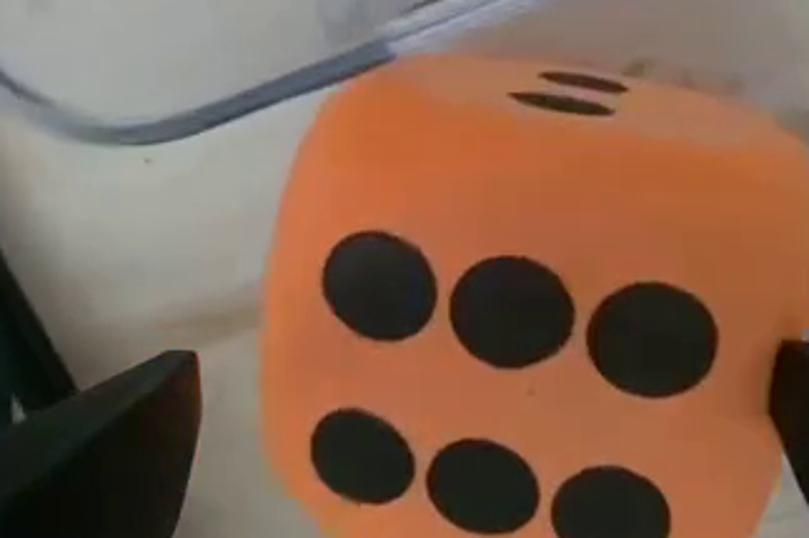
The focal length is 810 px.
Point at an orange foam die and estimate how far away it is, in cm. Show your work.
Pixel: (539, 361)
Edge pixels: (267, 294), (768, 377)
Size in the image = sqrt((768 - 267)^2 + (377 - 294)^2) = 508 px
Actual size ≈ 6.8 cm
Depth = focal length * actual size / size in the image = 810 * 6.8 / 508 = 10.8 cm
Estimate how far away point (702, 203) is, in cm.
10.2
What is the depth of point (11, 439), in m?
0.08
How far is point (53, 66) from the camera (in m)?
0.22
